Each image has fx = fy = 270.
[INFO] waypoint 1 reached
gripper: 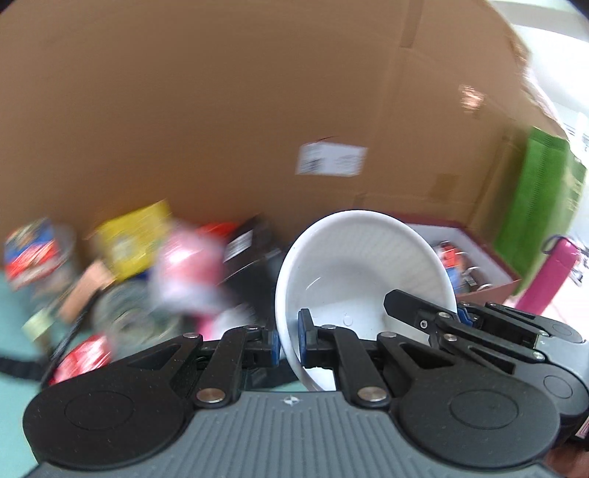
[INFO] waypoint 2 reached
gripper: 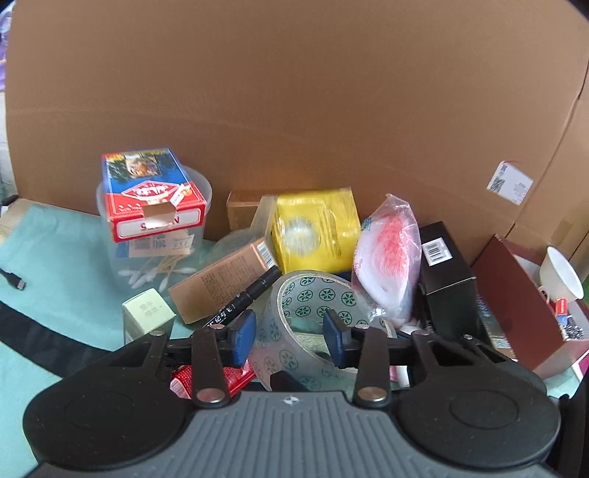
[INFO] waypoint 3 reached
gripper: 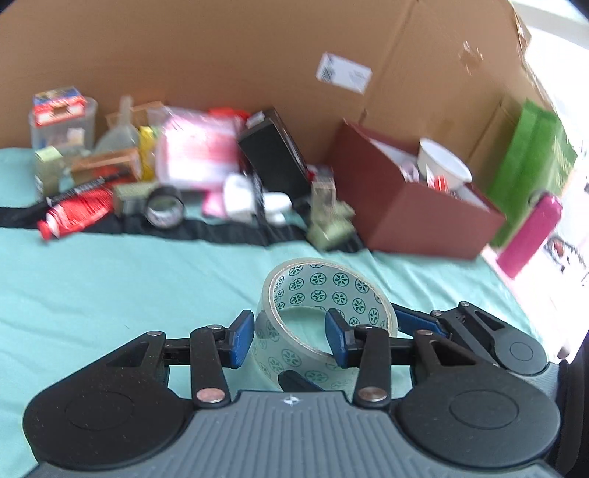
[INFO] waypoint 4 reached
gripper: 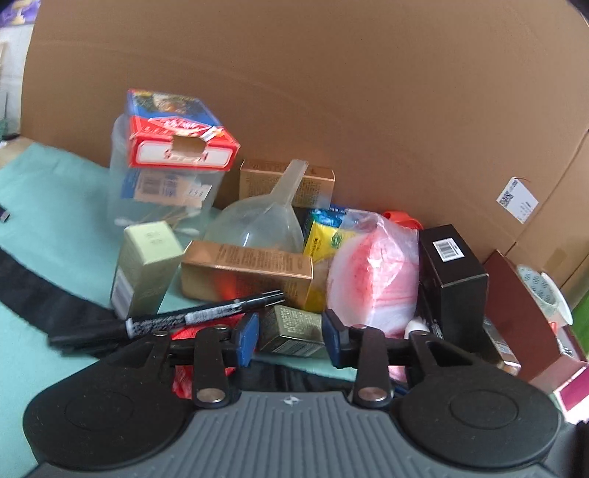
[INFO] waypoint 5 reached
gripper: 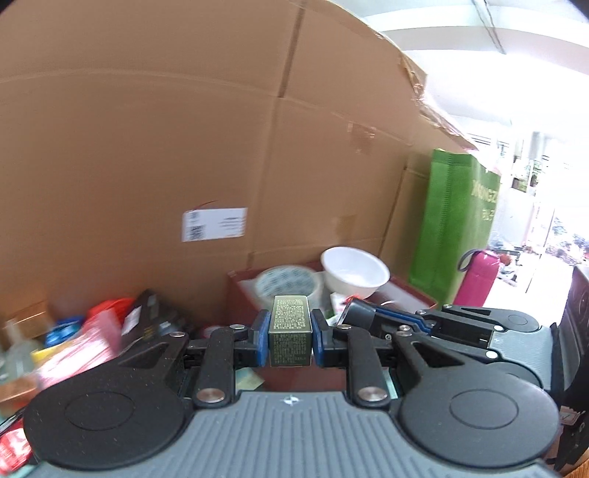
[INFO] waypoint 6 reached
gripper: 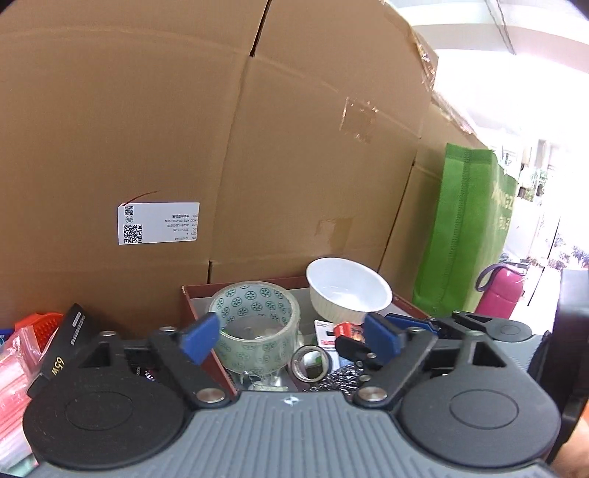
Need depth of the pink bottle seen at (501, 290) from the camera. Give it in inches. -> 12.6 in
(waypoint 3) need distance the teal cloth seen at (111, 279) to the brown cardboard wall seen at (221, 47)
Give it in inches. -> 11.7 in
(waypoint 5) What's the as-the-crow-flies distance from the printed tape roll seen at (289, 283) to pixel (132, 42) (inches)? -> 14.9 in
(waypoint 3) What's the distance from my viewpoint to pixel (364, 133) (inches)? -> 16.3 in
